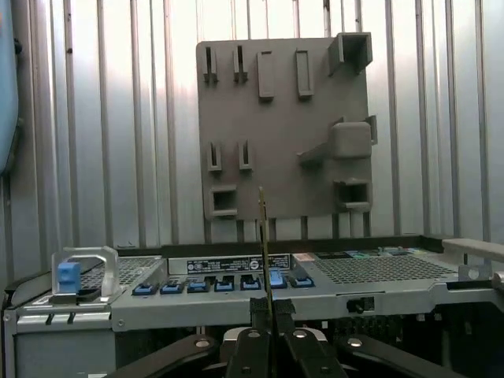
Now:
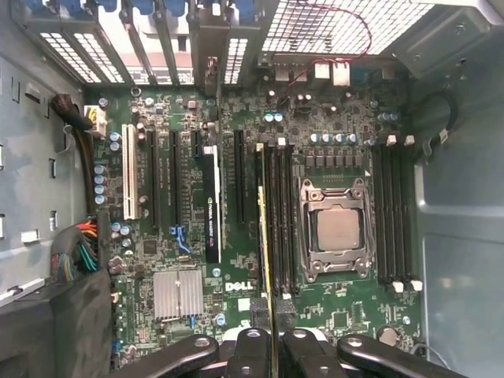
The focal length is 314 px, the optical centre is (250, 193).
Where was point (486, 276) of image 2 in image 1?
out of view
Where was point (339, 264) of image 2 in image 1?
out of view
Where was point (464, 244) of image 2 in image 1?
out of view
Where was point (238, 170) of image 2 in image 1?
hidden
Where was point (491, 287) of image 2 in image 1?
out of view
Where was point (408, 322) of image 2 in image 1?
out of view
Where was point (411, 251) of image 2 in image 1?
out of view
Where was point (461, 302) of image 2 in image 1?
out of view
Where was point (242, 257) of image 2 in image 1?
out of view
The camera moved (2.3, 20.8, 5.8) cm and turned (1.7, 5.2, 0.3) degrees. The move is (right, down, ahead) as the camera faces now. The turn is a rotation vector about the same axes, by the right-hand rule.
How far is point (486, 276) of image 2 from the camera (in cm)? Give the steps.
Same point in image 1: out of view, so can't triangulate
Estimated depth ≈ 25.1 cm
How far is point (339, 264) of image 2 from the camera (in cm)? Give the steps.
Same point in image 1: out of view, so can't triangulate
Estimated depth ≈ 31.2 cm
